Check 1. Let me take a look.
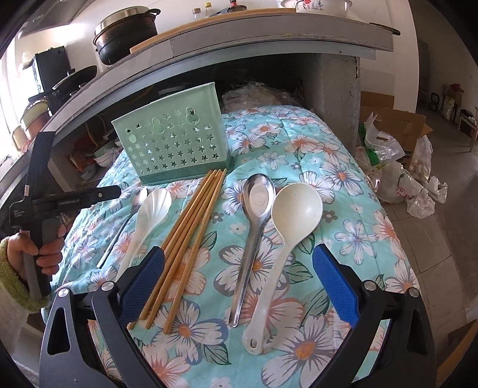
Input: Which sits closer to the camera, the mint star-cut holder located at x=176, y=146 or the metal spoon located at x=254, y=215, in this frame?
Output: metal spoon
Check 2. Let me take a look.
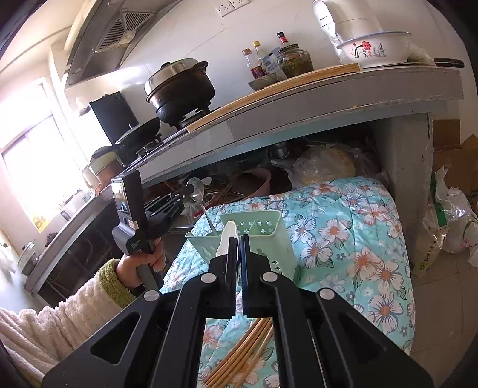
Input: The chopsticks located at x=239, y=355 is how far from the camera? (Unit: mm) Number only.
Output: 222
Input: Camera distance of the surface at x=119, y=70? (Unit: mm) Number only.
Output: 965
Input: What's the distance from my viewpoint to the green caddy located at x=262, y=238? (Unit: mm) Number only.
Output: 255
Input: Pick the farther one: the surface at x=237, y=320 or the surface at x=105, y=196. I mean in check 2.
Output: surface at x=105, y=196
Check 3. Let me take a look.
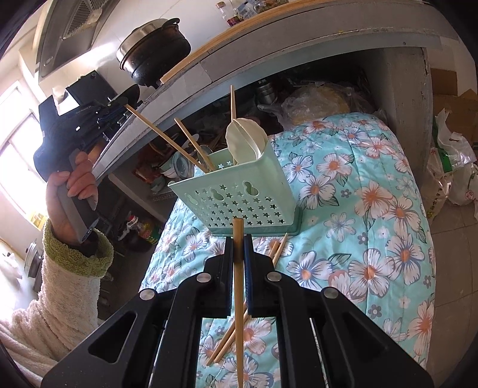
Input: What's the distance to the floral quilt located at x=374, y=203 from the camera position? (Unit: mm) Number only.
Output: 212
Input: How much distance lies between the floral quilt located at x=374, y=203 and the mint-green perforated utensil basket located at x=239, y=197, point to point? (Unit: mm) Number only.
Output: 200
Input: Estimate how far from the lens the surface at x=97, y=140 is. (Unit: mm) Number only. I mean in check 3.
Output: 245
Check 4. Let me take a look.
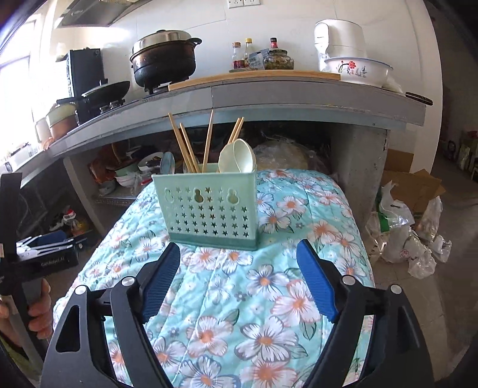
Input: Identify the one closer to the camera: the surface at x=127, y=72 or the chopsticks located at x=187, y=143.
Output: chopsticks located at x=187, y=143
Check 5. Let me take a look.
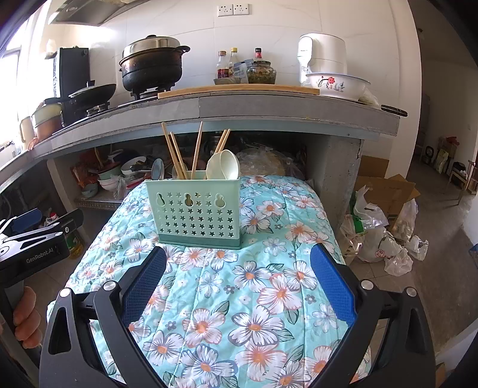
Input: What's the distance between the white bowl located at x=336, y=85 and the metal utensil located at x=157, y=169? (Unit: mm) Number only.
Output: 521
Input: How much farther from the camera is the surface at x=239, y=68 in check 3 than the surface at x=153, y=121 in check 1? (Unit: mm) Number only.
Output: 49
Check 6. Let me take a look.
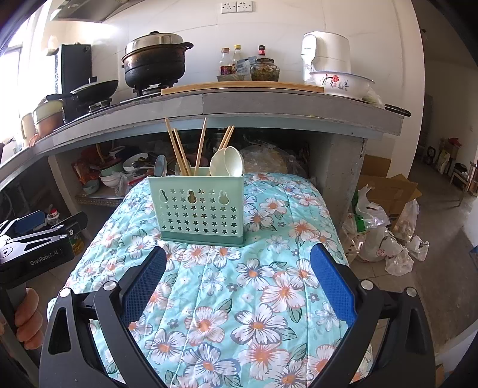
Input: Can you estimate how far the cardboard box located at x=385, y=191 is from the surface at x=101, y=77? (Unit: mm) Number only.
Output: 1936
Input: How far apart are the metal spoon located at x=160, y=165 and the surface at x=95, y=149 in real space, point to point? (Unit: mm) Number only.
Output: 1003
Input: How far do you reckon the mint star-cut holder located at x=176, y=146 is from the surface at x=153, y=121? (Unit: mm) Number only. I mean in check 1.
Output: 58
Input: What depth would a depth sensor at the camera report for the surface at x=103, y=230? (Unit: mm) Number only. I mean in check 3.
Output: 1265
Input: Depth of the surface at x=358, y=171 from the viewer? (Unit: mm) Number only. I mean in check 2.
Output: 524
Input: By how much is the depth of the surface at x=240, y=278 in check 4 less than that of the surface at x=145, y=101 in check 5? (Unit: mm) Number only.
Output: 169
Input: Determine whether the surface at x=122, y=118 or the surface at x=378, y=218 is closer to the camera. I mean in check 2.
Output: surface at x=378, y=218
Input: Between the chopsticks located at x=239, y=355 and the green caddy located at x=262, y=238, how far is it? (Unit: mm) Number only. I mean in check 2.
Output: 210
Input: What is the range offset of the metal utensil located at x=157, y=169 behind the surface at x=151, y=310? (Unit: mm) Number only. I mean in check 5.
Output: 127
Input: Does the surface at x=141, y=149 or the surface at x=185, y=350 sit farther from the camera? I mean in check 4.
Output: surface at x=141, y=149
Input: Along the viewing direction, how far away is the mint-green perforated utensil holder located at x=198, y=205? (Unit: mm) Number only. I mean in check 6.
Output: 328
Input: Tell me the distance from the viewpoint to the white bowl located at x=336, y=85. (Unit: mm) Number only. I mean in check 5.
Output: 390
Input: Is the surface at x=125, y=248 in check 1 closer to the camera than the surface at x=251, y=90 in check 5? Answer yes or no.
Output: Yes
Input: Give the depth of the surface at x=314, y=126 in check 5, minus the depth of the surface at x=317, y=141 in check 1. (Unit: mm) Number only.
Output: 171
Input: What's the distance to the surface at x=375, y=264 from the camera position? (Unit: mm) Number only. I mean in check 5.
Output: 778
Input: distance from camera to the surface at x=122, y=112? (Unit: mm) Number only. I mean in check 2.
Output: 1113
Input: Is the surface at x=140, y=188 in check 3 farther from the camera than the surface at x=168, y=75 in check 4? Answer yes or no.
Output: Yes
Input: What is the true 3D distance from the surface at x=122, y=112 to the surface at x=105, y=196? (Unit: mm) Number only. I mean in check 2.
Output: 668
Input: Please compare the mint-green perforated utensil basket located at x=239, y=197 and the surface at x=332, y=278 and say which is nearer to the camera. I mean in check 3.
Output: surface at x=332, y=278
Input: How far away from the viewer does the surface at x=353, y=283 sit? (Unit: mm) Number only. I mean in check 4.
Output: 66
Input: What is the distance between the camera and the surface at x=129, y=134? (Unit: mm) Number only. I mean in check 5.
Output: 514
